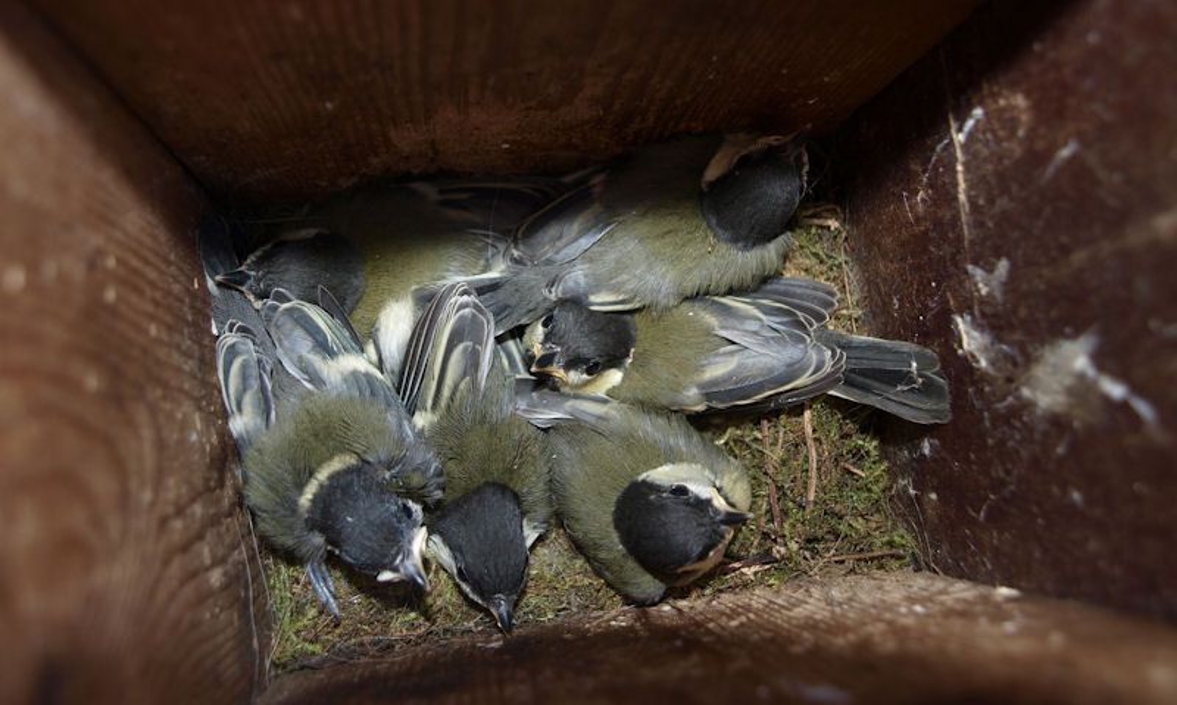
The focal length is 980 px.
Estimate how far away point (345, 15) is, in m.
0.166
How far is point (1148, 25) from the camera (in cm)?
15.5
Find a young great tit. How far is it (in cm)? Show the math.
Pixel: (736, 356)
Edges: (524, 342), (939, 368)
Size in pixels = √((939 − 524)² + (368 − 342)²) = 416 px
Physical size ≈ 10.0 cm
Depth = focal length × physical size ÷ size in pixels = 980 × 10.0 ÷ 416 = 23.6 cm
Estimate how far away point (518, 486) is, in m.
0.227
